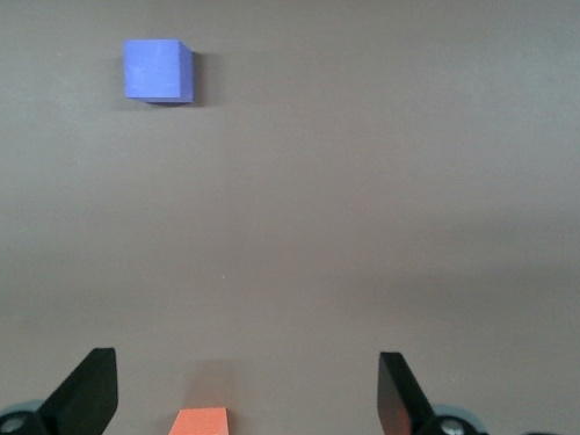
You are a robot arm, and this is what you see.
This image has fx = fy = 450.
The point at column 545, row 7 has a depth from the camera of 20.1 in.
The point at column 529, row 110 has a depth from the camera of 20.9 in.
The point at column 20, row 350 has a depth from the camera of 22.8 in.
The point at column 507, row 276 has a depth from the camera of 22.2 in.
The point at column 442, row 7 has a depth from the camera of 20.1 in.
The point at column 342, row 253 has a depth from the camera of 22.0 in.
